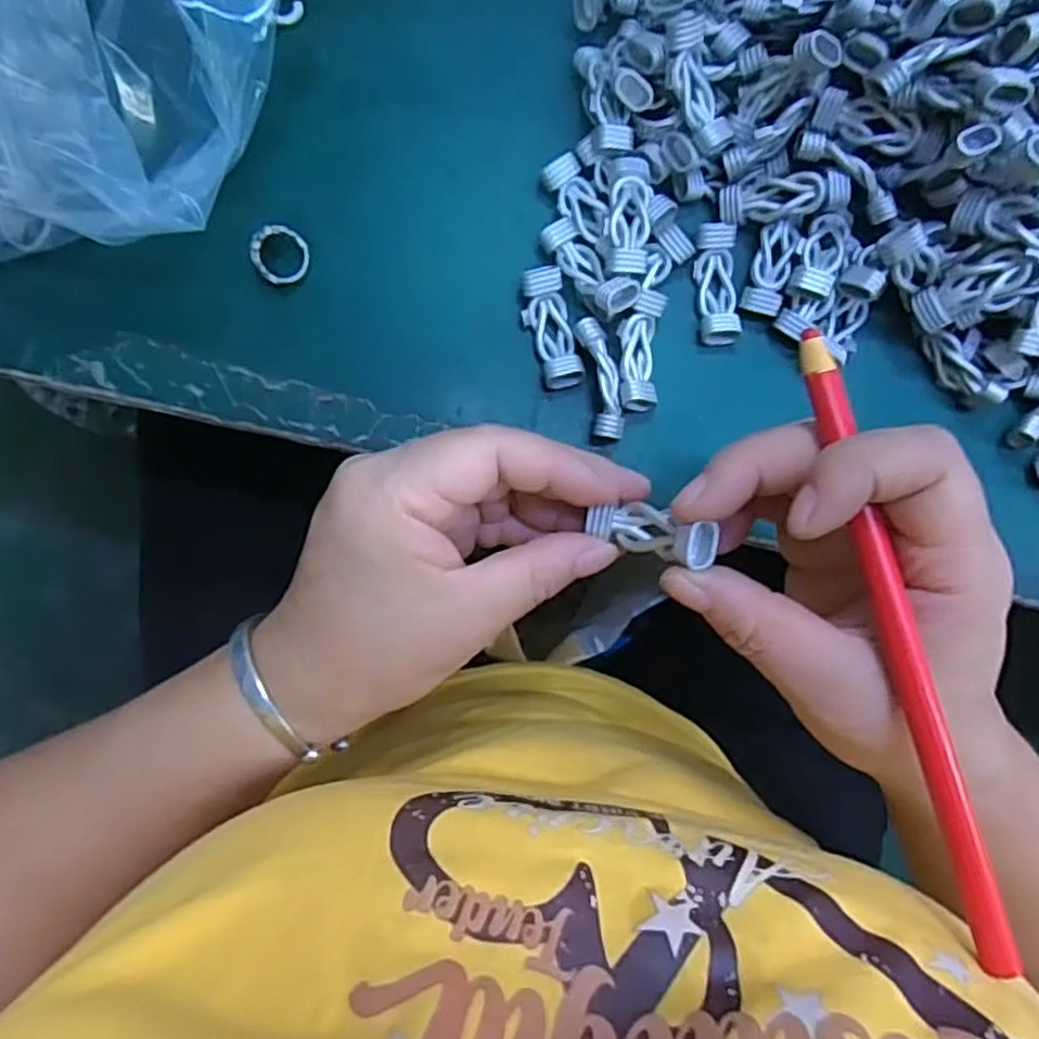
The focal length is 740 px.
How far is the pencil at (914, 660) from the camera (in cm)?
19.3
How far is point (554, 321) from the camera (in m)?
0.28
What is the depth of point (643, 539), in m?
0.22
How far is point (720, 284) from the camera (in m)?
0.28
